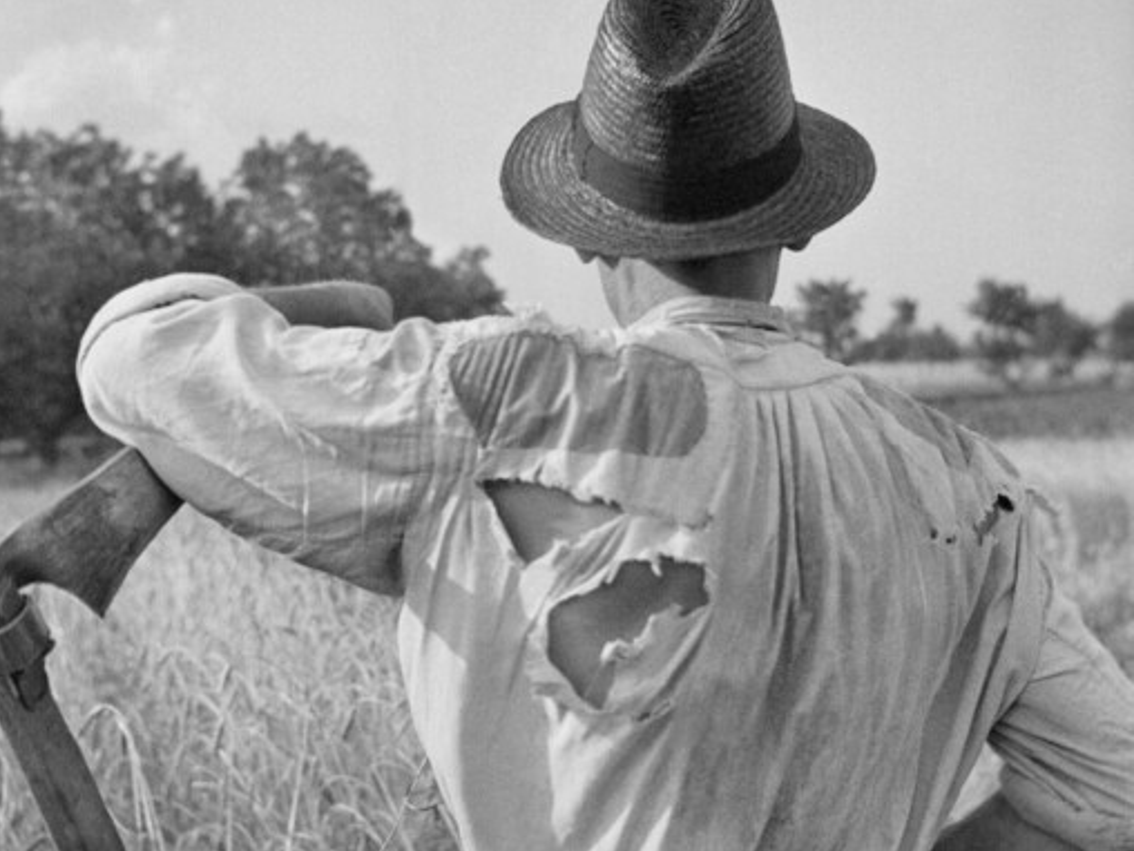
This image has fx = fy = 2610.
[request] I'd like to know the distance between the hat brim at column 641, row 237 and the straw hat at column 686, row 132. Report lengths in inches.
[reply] Straight line: 3.4 in.
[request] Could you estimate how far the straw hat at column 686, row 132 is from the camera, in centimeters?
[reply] Close to 194.5 cm.
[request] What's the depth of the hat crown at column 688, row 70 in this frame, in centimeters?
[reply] Depth: 193.6 cm.
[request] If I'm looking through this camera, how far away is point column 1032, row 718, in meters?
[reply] 2.001 m or so.
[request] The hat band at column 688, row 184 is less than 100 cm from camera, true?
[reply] No.
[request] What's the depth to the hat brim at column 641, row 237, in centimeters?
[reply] Around 193.4 cm.
